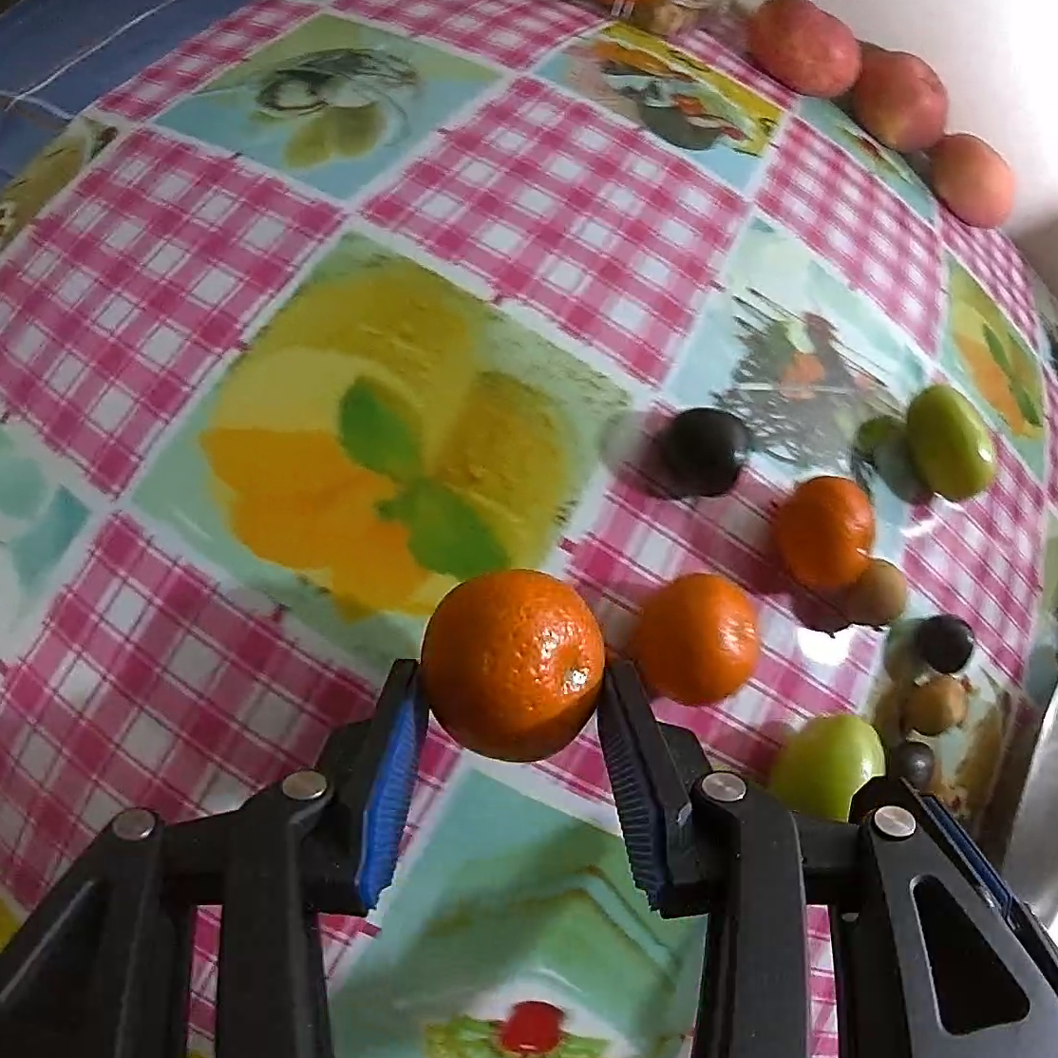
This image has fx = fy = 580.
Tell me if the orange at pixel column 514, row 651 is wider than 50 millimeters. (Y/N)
N
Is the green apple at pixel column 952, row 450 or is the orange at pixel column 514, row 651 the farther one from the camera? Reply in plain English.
The green apple is further.
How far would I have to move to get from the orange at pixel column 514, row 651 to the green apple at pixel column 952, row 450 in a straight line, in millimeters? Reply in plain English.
I get 196 millimeters.
